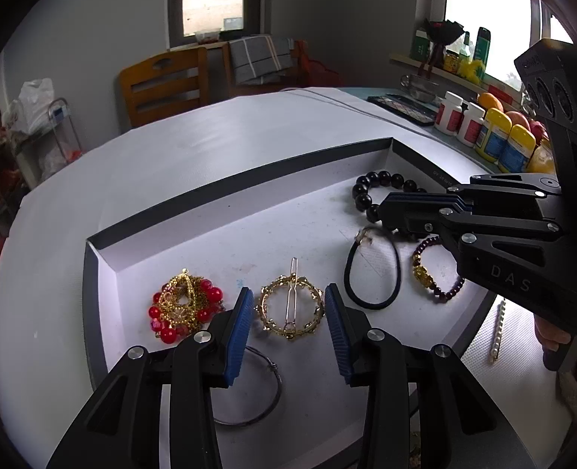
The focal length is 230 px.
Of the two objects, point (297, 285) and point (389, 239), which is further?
point (389, 239)

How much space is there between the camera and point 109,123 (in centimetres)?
76.0

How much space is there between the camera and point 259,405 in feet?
0.304

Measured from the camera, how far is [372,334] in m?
0.074

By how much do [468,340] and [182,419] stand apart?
122 mm

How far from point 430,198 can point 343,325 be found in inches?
3.57

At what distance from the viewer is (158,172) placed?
9.22 inches

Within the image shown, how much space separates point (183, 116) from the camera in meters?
0.367

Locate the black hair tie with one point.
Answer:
(371, 273)

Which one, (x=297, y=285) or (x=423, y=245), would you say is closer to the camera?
(x=297, y=285)

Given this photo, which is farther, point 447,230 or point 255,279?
point 255,279

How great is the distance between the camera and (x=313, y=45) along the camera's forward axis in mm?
943

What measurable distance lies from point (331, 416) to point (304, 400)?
0.017m

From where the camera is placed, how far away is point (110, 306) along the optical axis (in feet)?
0.368

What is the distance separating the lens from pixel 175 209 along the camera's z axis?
14.3cm

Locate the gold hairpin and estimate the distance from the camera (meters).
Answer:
(290, 307), 0.132 meters

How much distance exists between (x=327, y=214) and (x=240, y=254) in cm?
7.7

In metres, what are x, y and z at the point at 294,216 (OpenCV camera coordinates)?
(0.005, -0.014, 0.183)

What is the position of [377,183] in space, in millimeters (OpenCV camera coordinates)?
(88, -50, 211)
